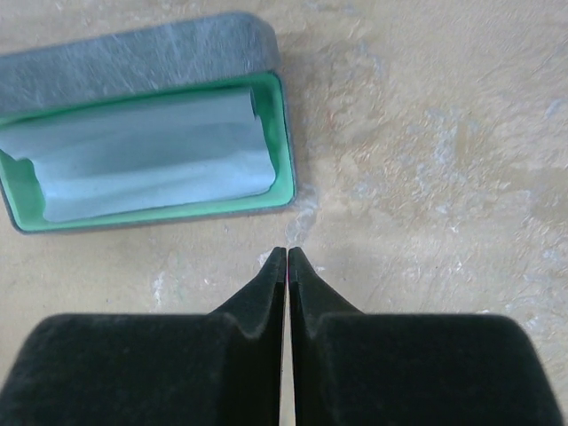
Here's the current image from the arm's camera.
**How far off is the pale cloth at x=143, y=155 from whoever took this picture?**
18.5 cm

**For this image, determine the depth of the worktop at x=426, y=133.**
17.6 cm

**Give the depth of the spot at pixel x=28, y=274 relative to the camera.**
21.9 cm

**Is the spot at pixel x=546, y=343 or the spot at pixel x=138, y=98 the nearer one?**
the spot at pixel x=138, y=98

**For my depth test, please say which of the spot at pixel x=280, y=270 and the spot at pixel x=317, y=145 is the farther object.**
the spot at pixel x=317, y=145

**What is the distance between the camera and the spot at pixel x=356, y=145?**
18.0 cm

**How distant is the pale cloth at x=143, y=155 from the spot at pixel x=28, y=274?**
11.7 cm

